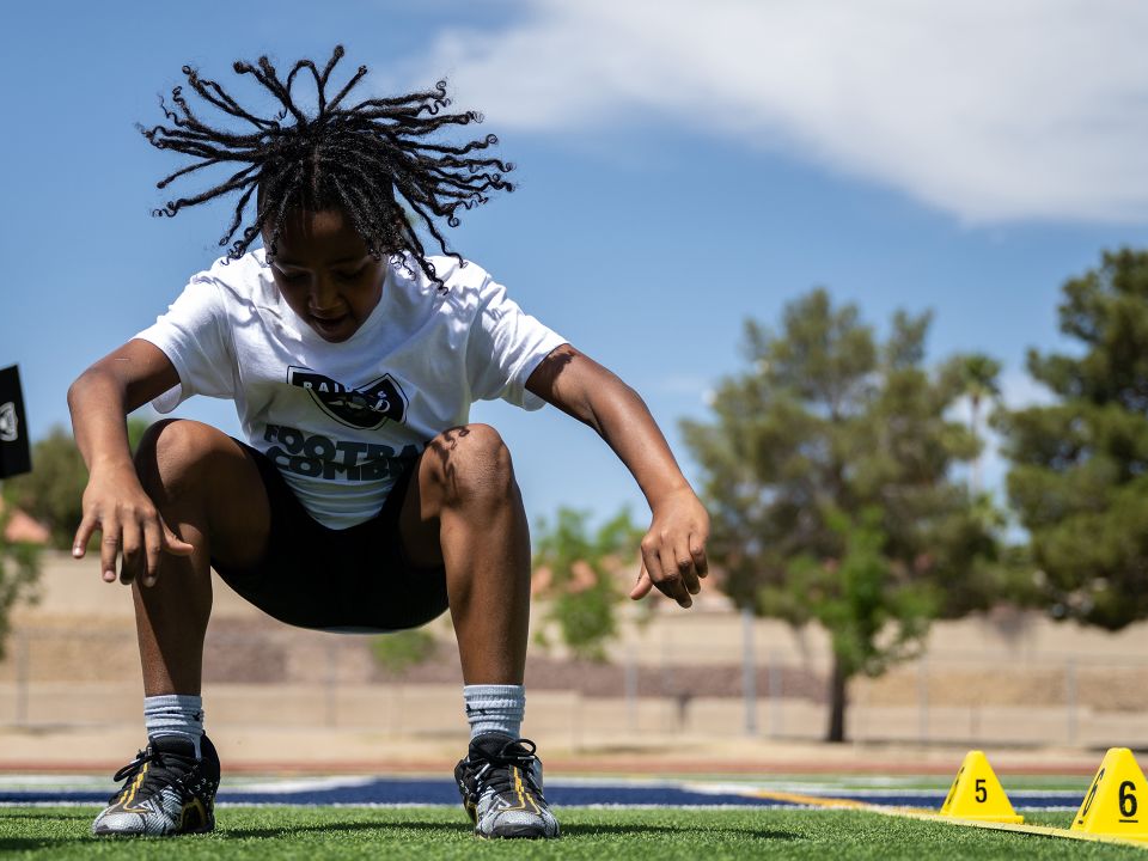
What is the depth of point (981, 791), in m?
4.086
